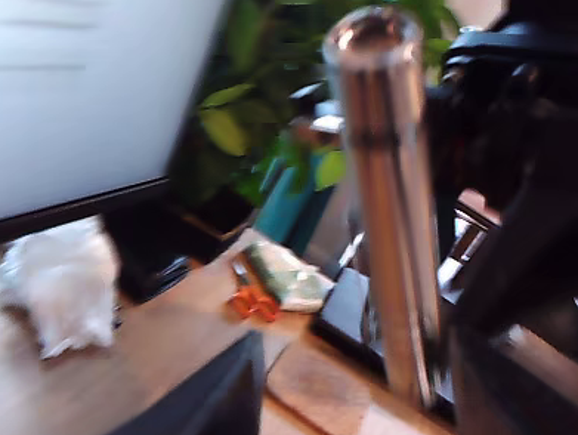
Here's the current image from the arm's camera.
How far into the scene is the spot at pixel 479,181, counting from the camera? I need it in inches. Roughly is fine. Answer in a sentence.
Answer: Relative to the camera, the spot at pixel 479,181 sits at a depth of 9 inches.
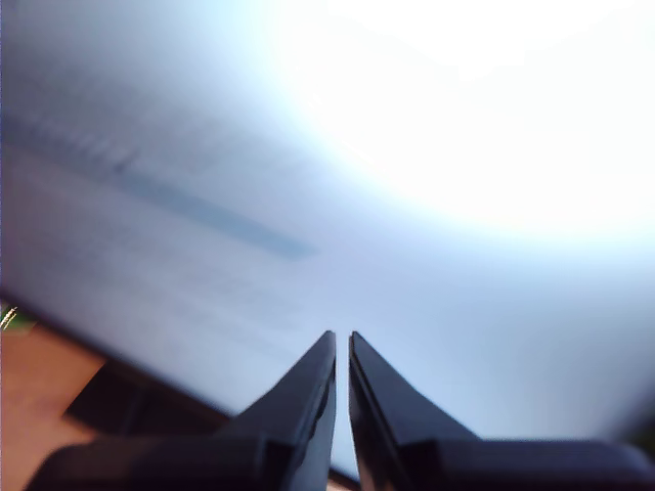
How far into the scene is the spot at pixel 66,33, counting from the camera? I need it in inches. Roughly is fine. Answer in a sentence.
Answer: Relative to the camera, the spot at pixel 66,33 sits at a depth of 7 inches.
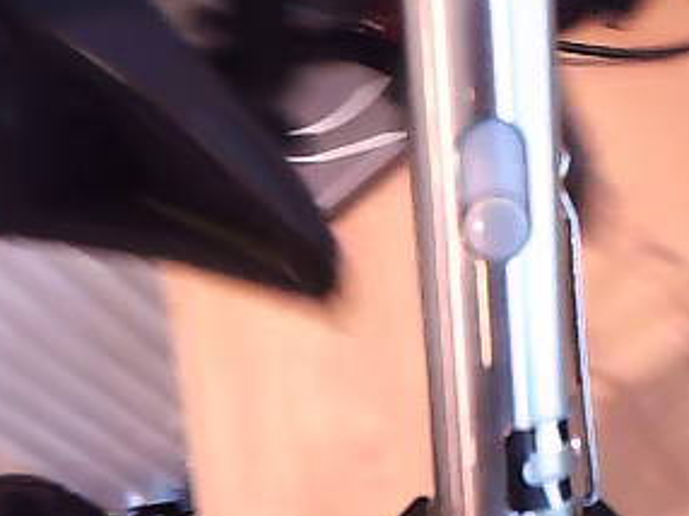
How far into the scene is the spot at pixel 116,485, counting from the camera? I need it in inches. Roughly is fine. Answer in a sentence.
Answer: Relative to the camera, the spot at pixel 116,485 sits at a depth of 64 inches.
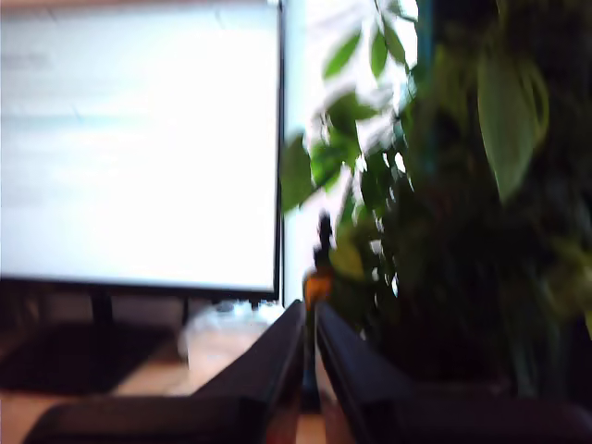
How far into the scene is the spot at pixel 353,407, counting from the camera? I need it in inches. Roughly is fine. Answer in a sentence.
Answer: Relative to the camera, the spot at pixel 353,407 sits at a depth of 3 inches.
